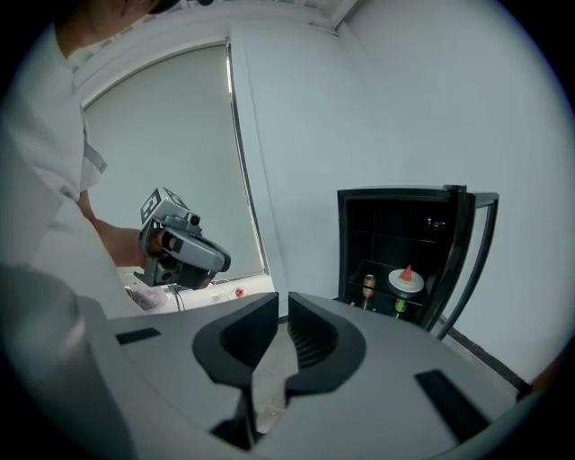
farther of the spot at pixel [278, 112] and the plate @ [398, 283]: the spot at pixel [278, 112]
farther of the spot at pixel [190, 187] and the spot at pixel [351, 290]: the spot at pixel [190, 187]
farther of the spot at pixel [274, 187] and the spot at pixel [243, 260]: the spot at pixel [243, 260]
